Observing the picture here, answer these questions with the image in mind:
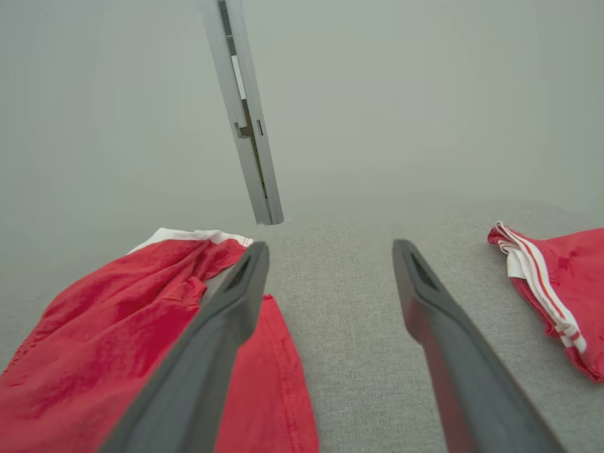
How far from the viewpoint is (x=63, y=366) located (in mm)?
237

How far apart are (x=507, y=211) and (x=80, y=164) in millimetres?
954

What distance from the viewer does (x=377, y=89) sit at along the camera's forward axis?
0.679 meters

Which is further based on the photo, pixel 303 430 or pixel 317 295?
pixel 317 295

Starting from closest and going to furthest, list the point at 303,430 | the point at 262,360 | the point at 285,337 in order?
the point at 303,430
the point at 262,360
the point at 285,337

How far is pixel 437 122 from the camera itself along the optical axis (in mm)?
698

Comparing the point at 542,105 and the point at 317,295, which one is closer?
the point at 317,295

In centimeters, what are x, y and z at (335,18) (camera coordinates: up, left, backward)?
(42.6, -6.9, -62.8)

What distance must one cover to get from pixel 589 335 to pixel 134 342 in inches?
13.38

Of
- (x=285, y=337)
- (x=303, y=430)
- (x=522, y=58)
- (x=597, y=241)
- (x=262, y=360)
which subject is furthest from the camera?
(x=522, y=58)

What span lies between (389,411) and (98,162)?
2.873ft

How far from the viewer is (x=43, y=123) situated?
771 mm

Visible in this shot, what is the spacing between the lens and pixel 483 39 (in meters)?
0.618

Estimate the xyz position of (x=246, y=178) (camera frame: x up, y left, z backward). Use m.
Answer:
(0.120, 0.139, -0.797)

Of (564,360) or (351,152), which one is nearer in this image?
(564,360)

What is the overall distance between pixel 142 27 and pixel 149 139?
0.782 feet

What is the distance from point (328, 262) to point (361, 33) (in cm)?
52.5

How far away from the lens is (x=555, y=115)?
0.666 metres

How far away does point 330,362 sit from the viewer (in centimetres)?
24.9

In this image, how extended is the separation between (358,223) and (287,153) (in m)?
0.362

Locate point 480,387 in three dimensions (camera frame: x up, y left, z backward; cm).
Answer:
(-3.2, -3.6, -6.0)

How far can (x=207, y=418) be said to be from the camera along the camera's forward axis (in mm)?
62

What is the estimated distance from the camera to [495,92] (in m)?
0.659
